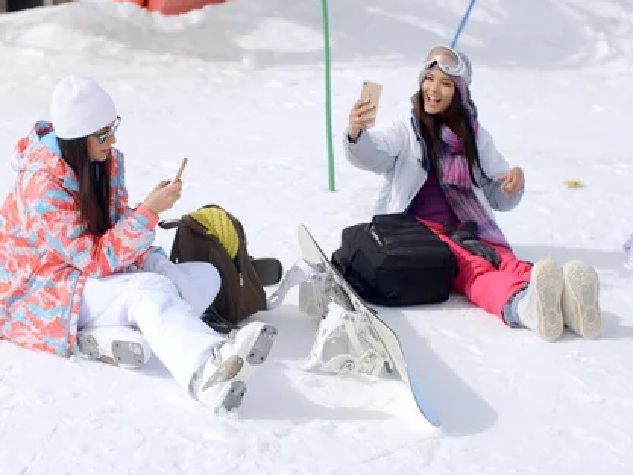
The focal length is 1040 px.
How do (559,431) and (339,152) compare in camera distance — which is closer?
(559,431)

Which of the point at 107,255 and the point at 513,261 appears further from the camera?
the point at 513,261

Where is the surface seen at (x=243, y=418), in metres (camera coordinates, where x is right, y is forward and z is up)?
(-0.21, 3.03, -0.53)

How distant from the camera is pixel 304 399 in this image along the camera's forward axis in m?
3.18

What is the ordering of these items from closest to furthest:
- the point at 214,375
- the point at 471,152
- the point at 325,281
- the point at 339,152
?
1. the point at 214,375
2. the point at 325,281
3. the point at 471,152
4. the point at 339,152

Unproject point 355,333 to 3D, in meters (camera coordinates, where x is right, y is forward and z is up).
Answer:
(0.12, 3.28, -0.30)

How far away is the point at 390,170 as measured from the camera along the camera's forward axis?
4.35 meters

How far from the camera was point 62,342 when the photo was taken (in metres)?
3.35

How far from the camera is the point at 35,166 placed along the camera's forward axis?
10.8ft

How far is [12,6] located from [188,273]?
1050cm

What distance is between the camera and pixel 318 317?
3845 millimetres

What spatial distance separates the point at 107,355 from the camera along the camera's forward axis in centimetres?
331

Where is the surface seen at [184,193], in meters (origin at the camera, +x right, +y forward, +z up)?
(-0.71, 5.58, 0.24)

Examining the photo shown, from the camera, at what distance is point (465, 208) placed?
432 centimetres

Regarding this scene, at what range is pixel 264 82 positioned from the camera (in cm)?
834

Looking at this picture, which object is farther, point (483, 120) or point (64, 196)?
point (483, 120)

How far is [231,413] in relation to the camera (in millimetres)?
3013

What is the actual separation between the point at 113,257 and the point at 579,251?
96.0 inches

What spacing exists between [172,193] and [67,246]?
0.37 m

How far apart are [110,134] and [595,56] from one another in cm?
693

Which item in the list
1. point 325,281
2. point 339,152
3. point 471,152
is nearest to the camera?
point 325,281

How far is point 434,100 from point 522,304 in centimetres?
100

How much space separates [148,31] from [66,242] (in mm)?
6182
